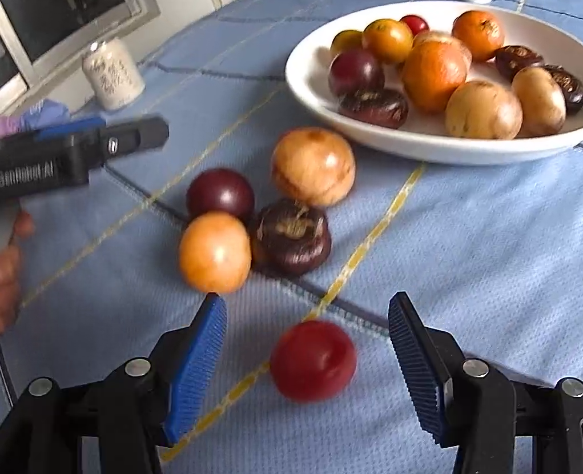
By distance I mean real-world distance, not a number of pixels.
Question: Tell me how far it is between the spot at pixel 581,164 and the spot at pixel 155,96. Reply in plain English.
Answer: Measured in 3D, the distance from the spot at pixel 581,164 to the spot at pixel 155,96 is 43.0 cm.

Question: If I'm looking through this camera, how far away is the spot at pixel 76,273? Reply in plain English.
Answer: From the lens, the spot at pixel 76,273 is about 21.3 cm away.

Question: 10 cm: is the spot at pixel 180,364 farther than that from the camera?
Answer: Nope

